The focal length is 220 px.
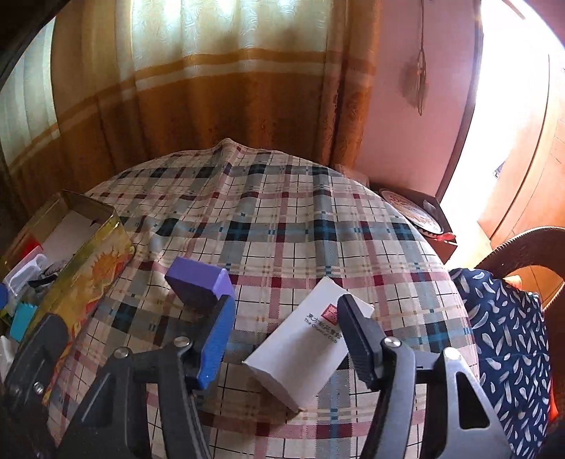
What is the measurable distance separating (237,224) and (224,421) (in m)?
0.170

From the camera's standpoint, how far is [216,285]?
120 mm

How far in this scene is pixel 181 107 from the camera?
0.454m

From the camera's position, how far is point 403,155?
66.2 centimetres

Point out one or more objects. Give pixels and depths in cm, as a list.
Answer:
- round plate (413,212): 61.6 cm
- purple block (199,282): 11.9 cm
- white box (300,353): 10.4 cm

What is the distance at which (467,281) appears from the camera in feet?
0.783

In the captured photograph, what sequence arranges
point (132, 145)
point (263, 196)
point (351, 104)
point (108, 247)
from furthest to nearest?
point (132, 145)
point (351, 104)
point (263, 196)
point (108, 247)

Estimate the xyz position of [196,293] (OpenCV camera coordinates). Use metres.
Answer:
(-0.055, 0.031, 0.125)

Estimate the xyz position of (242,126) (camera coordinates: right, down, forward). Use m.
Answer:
(-0.112, -0.303, 0.496)

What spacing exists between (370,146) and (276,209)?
1.962 feet

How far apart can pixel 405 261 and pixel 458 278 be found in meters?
0.191

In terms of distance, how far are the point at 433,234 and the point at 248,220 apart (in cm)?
56.3

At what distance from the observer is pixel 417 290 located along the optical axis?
0.484ft

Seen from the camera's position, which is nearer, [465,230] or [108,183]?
[108,183]

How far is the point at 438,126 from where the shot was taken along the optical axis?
55.8 centimetres

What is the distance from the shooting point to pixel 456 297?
0.456 feet

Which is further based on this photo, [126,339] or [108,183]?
[108,183]

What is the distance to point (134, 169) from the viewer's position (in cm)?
28.8
